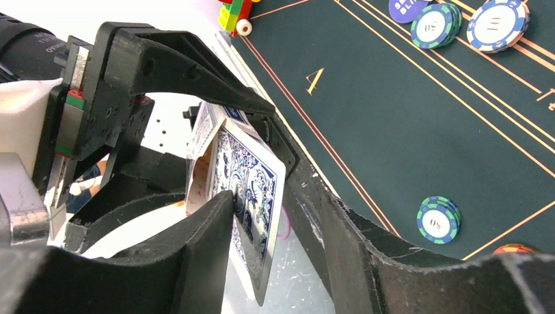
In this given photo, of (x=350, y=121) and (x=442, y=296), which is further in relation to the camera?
(x=350, y=121)

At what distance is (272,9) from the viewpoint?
504mm

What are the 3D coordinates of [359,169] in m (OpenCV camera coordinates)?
(0.105, 0.016, 0.377)

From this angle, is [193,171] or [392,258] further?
[193,171]

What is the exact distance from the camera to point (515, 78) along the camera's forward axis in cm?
24.0

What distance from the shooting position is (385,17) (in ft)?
1.090

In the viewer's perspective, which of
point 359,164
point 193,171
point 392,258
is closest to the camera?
point 392,258

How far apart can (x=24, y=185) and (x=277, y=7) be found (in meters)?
0.486

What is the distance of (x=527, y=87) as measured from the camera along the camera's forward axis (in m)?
0.234

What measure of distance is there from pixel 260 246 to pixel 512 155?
244mm

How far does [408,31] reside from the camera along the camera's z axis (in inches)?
12.29

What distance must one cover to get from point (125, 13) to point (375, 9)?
475mm

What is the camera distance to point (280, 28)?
19.36 inches

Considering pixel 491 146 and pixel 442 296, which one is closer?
pixel 442 296

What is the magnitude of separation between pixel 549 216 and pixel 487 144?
0.234 feet

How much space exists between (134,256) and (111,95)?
9.0 cm

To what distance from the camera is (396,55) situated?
0.325 m

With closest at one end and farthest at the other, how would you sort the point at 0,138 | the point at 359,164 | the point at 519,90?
1. the point at 0,138
2. the point at 519,90
3. the point at 359,164

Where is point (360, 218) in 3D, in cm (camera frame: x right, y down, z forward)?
(2.9, 2.2, 10.4)

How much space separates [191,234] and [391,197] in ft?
0.987

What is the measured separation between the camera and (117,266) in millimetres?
42

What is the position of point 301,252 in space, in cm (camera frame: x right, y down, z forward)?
(3.8, 15.4, 47.8)

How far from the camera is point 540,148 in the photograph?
23.0 cm
